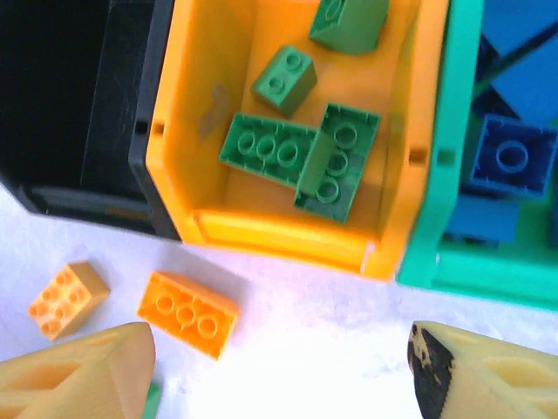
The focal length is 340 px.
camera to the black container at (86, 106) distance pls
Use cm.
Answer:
26
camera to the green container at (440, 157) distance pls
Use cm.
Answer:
13
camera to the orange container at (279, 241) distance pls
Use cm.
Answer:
18
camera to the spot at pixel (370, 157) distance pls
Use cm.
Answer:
21
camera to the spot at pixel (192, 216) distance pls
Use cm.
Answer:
18
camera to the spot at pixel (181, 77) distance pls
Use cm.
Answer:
16
